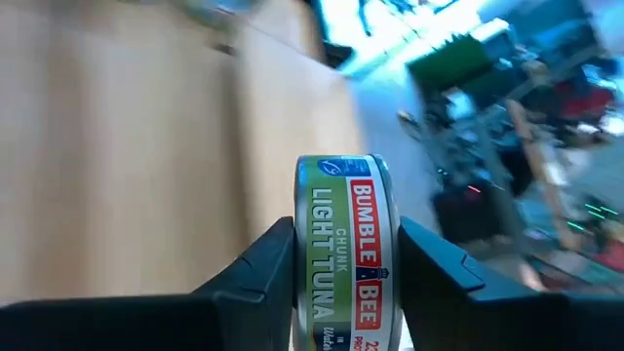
Q: Which object lies further away from the lens, point (407, 165) or point (17, 38)?
A: point (407, 165)
Q: Which object lies further away from the lens, point (462, 115) or point (149, 176)?
A: point (462, 115)
Q: Which object lies further away from the lens, point (552, 24) or point (144, 287)?
A: point (552, 24)
Q: how far apart point (407, 165) and point (144, 287)
A: 2.686 m
Q: Tell me how far it is between point (17, 38) and point (552, 24).
A: 3.828 m
